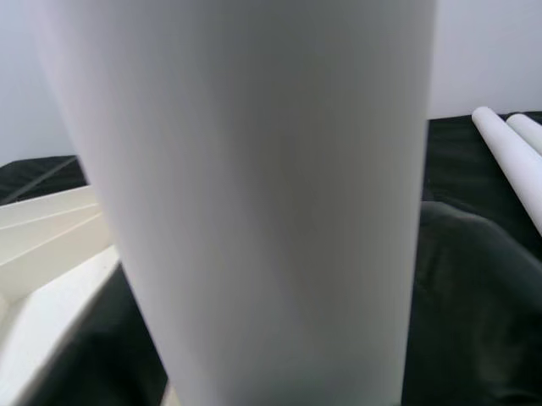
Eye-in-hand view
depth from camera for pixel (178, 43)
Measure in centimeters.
4.3 cm
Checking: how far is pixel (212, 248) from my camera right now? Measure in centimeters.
5.5 cm
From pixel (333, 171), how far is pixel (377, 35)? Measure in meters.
0.020 m
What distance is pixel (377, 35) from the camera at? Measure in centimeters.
4.9 cm
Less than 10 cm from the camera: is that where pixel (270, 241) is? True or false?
true
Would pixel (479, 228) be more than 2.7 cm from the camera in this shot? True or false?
true
